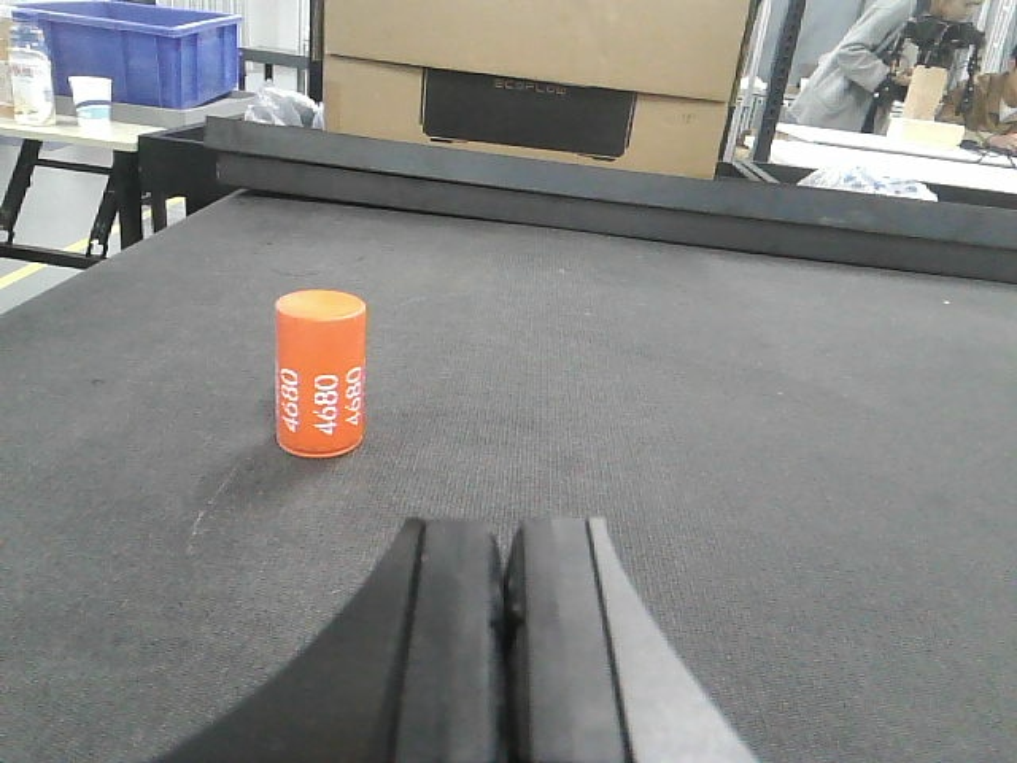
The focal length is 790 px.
What distance separates the paper cup from the blue crate?
[A] 0.03 metres [B] 0.28 metres [C] 0.06 metres [D] 0.13 metres
Answer: [D] 0.13 metres
Check whether the width of the orange can is under 0.08 metres.
[A] No [B] Yes
Answer: [B] Yes
Which of the two, the orange can or the paper cup, is further from the camera?
[A] the paper cup [B] the orange can
Answer: [A] the paper cup
